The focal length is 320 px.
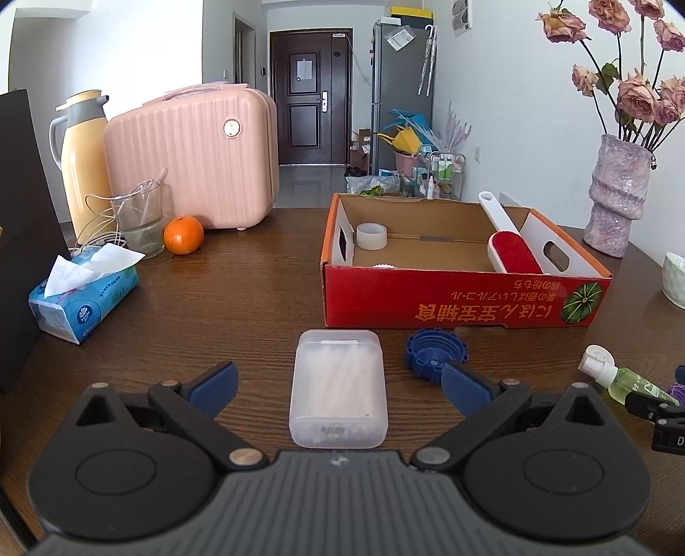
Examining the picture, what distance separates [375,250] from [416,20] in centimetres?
306.4

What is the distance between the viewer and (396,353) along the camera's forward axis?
0.287 metres

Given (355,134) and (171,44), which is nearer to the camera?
(171,44)

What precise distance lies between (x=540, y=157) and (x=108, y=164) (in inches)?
55.67

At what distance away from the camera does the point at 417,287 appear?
0.927 ft

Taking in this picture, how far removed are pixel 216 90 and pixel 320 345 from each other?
1.536 ft

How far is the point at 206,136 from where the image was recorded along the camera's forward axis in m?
0.421

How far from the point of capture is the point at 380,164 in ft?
9.613

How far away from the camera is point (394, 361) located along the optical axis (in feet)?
0.914

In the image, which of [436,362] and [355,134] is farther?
[355,134]

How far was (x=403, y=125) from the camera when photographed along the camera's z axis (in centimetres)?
247.6

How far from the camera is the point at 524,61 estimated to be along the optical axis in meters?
1.006

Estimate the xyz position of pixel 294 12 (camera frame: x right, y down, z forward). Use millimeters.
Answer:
(-661, -3868, 3260)

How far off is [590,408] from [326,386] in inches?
6.44

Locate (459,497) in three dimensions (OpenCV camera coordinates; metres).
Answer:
(0.022, 0.039, 0.046)

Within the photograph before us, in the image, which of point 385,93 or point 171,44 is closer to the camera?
point 171,44

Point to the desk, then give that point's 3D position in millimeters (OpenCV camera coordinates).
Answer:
[240, 282], at (-125, -3, 386)

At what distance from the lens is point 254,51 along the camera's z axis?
3152 millimetres
